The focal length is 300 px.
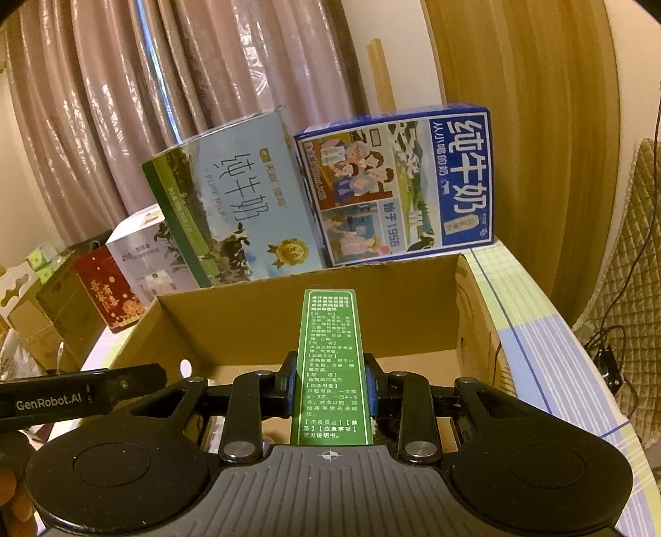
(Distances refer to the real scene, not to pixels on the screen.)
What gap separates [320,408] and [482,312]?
0.478ft

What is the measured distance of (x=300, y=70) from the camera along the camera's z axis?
3.470 feet

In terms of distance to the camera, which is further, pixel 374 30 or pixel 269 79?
pixel 269 79

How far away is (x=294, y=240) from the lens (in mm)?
441

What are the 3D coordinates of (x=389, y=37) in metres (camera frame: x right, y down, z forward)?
(0.142, -0.585, 0.544)

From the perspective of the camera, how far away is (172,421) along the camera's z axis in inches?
2.44

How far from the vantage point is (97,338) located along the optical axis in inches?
40.56

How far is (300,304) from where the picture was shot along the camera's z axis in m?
0.307

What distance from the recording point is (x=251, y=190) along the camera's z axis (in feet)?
1.275

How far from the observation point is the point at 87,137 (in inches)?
40.31

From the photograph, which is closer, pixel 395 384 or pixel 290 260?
pixel 395 384

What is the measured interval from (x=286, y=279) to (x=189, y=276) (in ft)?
0.828

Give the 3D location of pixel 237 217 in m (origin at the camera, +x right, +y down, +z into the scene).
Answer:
(-0.127, -0.095, 0.410)

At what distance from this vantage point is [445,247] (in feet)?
1.570

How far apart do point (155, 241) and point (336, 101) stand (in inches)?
40.87

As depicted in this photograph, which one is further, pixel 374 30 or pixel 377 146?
pixel 374 30

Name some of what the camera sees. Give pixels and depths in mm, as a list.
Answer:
- green medicine box (331, 364): 120 mm
- open cardboard box (231, 318): 330 mm

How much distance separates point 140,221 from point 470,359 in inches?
19.40
